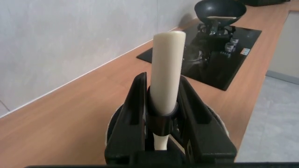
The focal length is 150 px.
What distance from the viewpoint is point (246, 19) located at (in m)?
1.09

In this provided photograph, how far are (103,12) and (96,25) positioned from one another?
0.06 meters

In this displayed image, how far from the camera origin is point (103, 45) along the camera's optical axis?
0.70 m

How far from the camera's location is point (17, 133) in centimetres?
41.6

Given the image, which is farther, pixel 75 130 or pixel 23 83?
pixel 23 83

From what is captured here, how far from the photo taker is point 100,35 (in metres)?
0.67

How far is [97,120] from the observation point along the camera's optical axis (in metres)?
0.46

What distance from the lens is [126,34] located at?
762 millimetres

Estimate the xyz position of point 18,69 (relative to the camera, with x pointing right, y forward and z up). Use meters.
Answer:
(-0.428, 0.487, 0.054)

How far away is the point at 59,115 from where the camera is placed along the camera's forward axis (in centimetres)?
47.1

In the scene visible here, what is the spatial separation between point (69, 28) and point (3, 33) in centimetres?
18.8

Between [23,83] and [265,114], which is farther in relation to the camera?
[265,114]

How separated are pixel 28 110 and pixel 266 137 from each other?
1.44m

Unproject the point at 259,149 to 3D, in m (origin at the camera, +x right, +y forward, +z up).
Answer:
(0.765, 1.061, -0.445)

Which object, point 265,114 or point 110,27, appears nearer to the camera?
point 110,27

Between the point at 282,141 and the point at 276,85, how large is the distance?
0.65 m

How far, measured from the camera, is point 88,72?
0.67 meters
